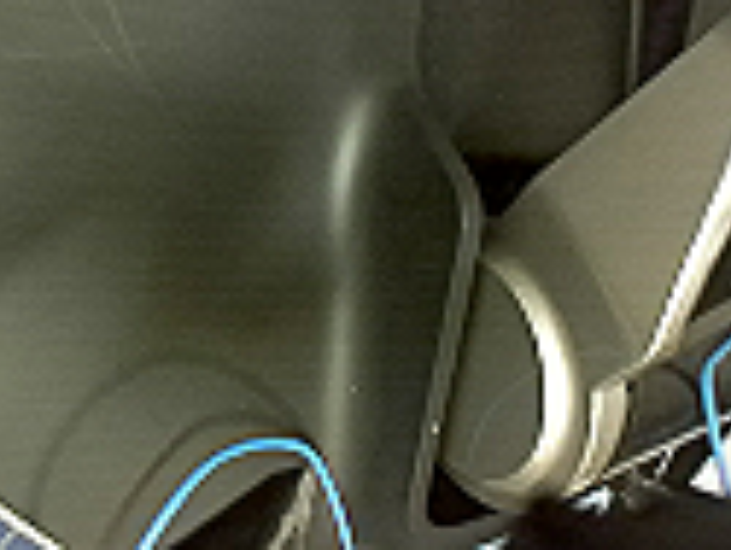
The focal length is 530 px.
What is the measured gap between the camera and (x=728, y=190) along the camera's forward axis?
14.9 cm

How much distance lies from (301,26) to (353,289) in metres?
0.101

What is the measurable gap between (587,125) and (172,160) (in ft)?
0.823

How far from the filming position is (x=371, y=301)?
0.219 metres

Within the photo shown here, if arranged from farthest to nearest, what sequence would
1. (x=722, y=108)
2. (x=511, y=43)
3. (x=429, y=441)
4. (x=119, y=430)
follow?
(x=511, y=43) > (x=429, y=441) > (x=119, y=430) > (x=722, y=108)

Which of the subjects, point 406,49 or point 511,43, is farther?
point 511,43

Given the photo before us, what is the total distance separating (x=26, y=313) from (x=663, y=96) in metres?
0.210

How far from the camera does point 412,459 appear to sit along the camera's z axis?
23.4cm

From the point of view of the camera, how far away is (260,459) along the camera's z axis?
22.1 centimetres

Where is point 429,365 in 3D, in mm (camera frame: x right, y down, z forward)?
(27, 38, 216)

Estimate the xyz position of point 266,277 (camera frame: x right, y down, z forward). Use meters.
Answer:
(-0.039, 0.001, 0.204)

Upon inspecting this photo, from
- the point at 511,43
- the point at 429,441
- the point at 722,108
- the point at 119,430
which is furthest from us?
the point at 511,43

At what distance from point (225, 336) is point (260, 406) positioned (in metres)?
0.036

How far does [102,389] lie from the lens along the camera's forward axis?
18.3 centimetres

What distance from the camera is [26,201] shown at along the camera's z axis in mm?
159

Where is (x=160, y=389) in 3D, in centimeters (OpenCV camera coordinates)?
(-7.6, 4.2, 19.4)

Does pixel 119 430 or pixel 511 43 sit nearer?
pixel 119 430

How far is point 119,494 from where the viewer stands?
0.638 ft

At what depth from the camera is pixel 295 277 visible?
0.209 meters

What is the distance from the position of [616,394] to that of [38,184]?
0.652ft

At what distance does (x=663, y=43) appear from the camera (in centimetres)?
31.5

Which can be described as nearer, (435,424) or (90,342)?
(90,342)

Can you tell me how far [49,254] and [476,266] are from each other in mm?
150
